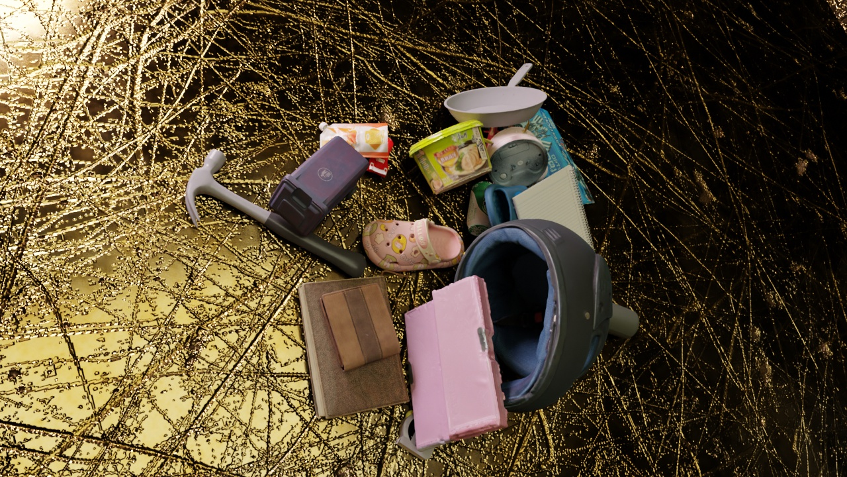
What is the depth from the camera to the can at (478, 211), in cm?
115.5
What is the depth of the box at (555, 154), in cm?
128.0
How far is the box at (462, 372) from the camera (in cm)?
92.1
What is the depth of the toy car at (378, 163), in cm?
111.5
